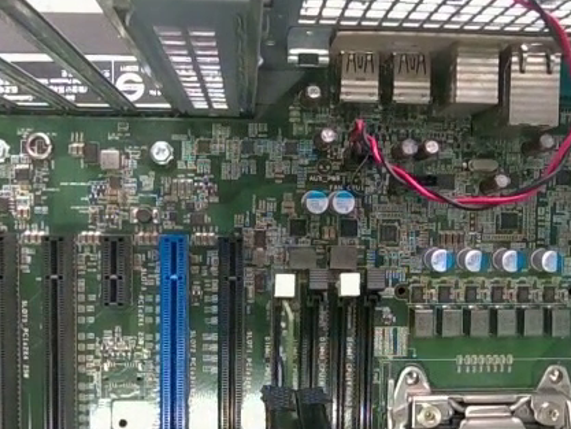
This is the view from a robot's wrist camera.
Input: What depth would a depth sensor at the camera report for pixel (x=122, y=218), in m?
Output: 0.193
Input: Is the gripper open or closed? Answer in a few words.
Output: Looks closed, or nearly so
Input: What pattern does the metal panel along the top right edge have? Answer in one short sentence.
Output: It has a grid of small ventilation holes.
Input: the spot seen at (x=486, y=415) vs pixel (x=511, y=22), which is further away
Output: spot seen at (x=486, y=415)
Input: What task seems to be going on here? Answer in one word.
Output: Assembly
